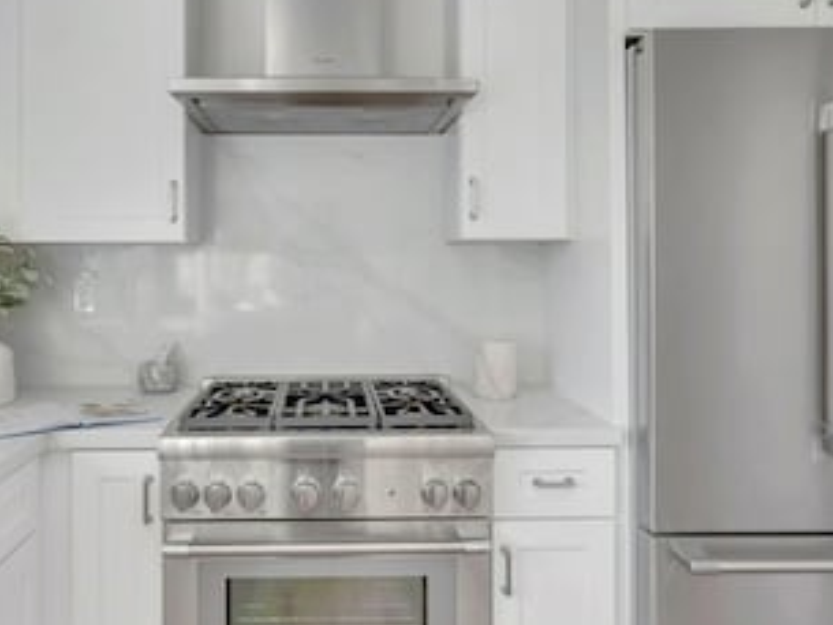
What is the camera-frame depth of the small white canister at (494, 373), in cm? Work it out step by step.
Edges: (496, 340), (496, 400)
True size across the line of sight ≈ 18.0 cm
Size in pixels = 400 - 340 = 60 px
Focal length ≈ 830 px
Depth = focal length × true size / size in pixels = 830 × 18.0 / 60 = 249.0 cm
